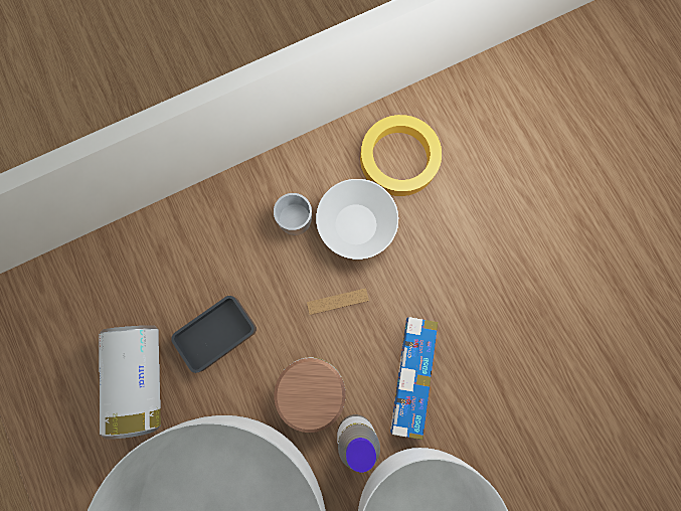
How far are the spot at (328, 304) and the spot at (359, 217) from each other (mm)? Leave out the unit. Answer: 121
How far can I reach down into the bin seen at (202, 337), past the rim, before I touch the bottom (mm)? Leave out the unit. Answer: 16
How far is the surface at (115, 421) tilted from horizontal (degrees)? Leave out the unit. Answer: 8
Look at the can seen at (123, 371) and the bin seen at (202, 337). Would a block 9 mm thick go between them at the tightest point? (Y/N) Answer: Y
